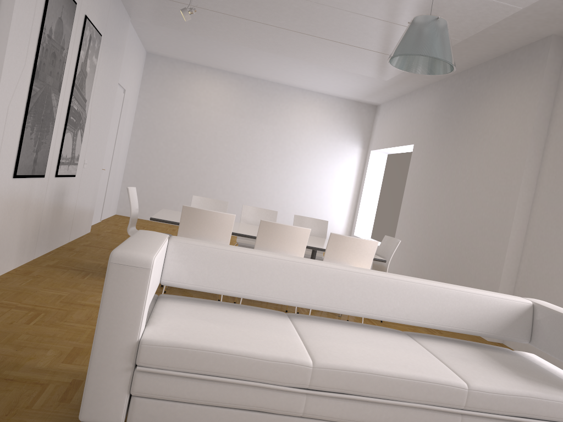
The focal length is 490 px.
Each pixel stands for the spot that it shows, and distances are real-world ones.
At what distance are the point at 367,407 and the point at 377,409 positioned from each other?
2.0 inches

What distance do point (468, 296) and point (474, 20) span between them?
10.9ft

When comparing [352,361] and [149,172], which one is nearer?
[352,361]

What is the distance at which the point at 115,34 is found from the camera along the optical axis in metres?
6.68

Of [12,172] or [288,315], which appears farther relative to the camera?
[12,172]

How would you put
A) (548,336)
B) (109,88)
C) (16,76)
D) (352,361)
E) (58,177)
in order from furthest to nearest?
(109,88) > (58,177) > (16,76) > (548,336) > (352,361)

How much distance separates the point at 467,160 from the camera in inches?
264

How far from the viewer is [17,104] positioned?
3.95 meters

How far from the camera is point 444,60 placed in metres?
3.15

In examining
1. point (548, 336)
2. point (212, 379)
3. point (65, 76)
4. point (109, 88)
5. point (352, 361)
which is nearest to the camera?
point (212, 379)

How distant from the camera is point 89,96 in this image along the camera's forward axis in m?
5.94

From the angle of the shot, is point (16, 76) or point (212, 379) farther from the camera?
point (16, 76)

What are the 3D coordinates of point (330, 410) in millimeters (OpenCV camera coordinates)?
(216, 930, 2164)

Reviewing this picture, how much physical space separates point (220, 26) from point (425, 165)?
3893mm

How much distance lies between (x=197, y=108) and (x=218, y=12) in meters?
4.32

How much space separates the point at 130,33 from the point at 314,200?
16.9 ft

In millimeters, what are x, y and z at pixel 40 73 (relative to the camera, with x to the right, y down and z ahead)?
(-2112, -1120, 4280)

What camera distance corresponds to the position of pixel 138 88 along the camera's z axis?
10150 millimetres

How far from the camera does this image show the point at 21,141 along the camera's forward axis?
4168 mm

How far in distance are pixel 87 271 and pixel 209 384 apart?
3.44 m

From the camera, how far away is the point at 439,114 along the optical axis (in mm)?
7827

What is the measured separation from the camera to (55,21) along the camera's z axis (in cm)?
439

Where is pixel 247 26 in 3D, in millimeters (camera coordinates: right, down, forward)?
(-472, -2393, 6695)
